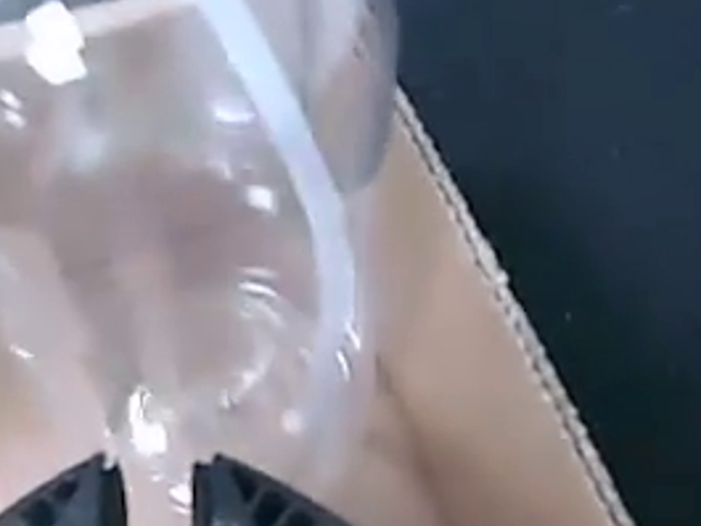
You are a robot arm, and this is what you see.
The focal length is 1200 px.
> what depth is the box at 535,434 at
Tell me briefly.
11.7 centimetres.
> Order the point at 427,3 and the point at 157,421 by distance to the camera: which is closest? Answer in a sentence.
Pretty sure it's the point at 157,421.
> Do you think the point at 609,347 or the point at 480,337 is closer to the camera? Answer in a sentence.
The point at 480,337 is nearer the lens.
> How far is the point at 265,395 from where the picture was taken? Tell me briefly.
15.8 centimetres, roughly.
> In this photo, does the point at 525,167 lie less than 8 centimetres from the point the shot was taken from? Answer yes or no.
no
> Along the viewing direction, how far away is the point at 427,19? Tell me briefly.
About 19.9 centimetres.
